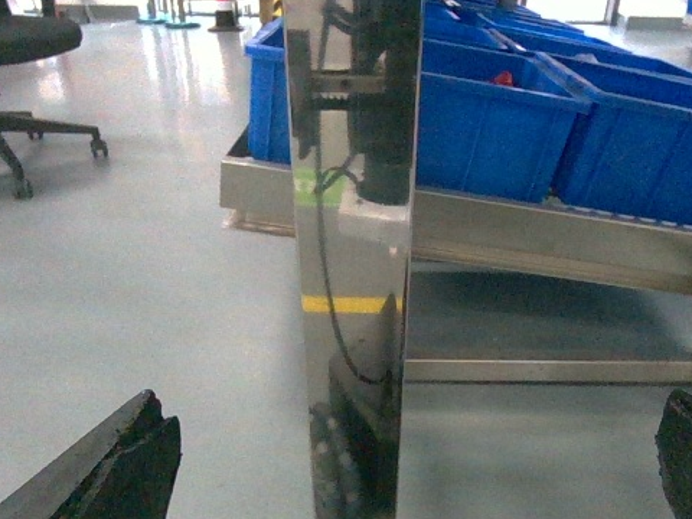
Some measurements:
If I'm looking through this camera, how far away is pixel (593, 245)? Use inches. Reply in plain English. Roughly 33 inches.
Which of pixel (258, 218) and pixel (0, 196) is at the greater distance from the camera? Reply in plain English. Pixel (0, 196) is deeper.
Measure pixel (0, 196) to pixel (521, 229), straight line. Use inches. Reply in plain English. Straight line: 58 inches.
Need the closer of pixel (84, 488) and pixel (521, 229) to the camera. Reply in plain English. That would be pixel (84, 488).
